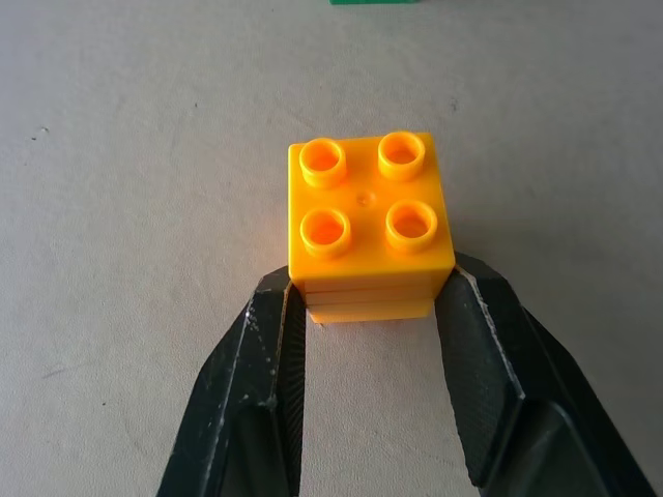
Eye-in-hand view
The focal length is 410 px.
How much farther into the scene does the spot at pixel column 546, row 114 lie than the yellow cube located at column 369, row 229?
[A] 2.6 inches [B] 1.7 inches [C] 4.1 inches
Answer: [B] 1.7 inches
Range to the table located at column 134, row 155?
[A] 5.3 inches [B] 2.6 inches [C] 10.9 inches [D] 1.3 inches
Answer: [A] 5.3 inches
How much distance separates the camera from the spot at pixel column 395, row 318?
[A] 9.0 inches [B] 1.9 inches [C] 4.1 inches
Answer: [C] 4.1 inches
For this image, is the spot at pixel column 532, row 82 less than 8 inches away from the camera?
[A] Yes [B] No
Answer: [A] Yes
